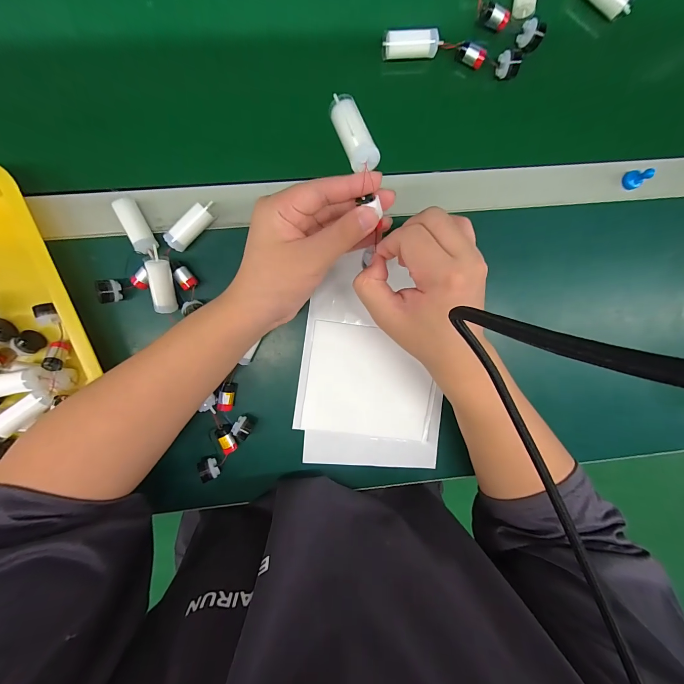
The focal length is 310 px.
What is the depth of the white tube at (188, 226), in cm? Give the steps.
Endpoints: (168, 245), (212, 202)
Real size ≈ 6.0 cm
Size in the image = √((212 - 168)² + (245 - 202)²) = 62 px
Distance from the camera = focal length × real size / size in the image = 310 × 6.0 / 62 = 30.0 cm
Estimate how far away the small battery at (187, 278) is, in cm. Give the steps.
Endpoints: (176, 268), (194, 289)
Real size ≈ 2.7 cm
Size in the image = √((194 - 176)² + (289 - 268)²) = 28 px
Distance from the camera = focal length × real size / size in the image = 310 × 2.7 / 28 = 29.9 cm
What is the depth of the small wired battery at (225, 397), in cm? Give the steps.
Endpoints: (229, 382), (224, 412)
Real size ≈ 3.1 cm
Size in the image = √((229 - 224)² + (412 - 382)²) = 30 px
Distance from the camera = focal length × real size / size in the image = 310 × 3.1 / 30 = 32.0 cm
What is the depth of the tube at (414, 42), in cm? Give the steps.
Endpoints: (382, 45), (440, 43)
Real size ≈ 5.7 cm
Size in the image = √((440 - 382)² + (45 - 43)²) = 58 px
Distance from the camera = focal length × real size / size in the image = 310 × 5.7 / 58 = 30.5 cm
